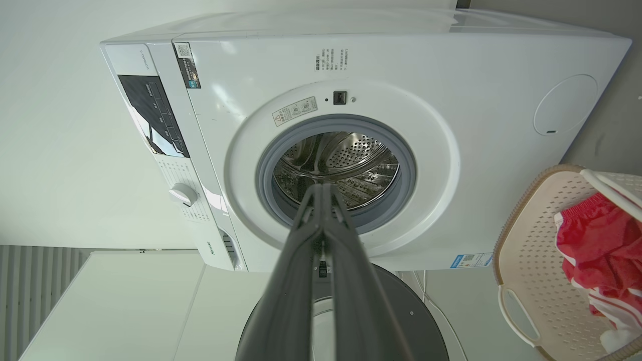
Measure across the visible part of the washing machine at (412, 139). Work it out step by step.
Real size ≈ 79.9 cm
Edge pixels: (144, 141), (573, 138)
Size in the image = √((573 − 144)² + (141 − 138)²) = 429 px
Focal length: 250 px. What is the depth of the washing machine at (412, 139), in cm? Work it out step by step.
Distance from the camera = focal length × real size ÷ size in the image = 250 × 79.9 ÷ 429 = 46.6 cm
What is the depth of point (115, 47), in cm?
36.6
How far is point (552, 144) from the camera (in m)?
0.46
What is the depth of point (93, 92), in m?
1.07
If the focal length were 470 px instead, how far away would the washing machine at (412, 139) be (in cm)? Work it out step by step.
Distance from the camera = focal length × real size ÷ size in the image = 470 × 79.9 ÷ 429 = 87.5 cm
